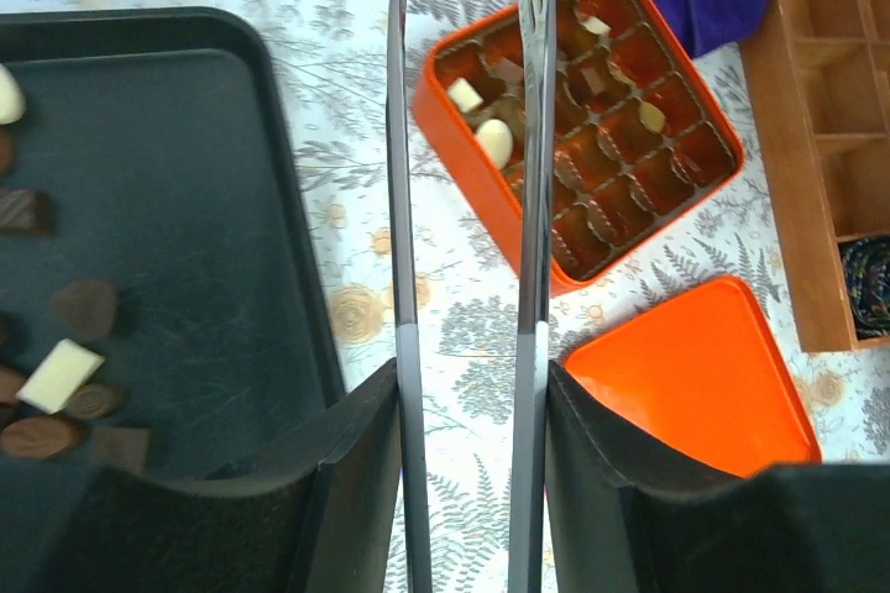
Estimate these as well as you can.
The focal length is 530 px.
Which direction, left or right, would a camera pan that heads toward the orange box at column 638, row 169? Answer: right
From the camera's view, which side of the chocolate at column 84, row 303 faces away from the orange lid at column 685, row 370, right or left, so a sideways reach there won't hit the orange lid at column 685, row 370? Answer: left
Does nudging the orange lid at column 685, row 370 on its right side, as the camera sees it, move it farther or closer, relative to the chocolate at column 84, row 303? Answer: closer
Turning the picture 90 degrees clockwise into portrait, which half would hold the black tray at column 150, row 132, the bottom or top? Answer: top
